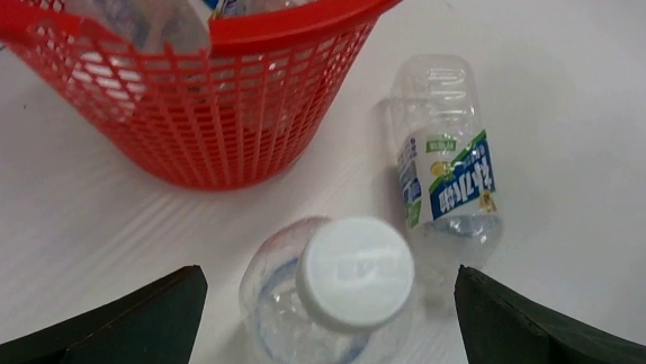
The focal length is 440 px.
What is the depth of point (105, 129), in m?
0.240
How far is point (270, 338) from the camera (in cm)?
20.1
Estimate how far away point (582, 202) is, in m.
0.402
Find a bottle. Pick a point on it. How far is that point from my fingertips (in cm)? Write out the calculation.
Where the fingertips would meet: pixel (325, 278), depth ≈ 14.9 cm
Bottle: pixel (455, 223), depth ≈ 30.5 cm
Forward = object depth − fingertip depth = 30.5 − 14.9 = 15.6 cm
Right of the fingertips ≈ 8.3 cm
Down from the fingertips ≈ -1.8 cm
Straight-line distance = √(forward² + right² + down²) = √(15.6² + 8.3² + (-1.8)²) = 17.8 cm
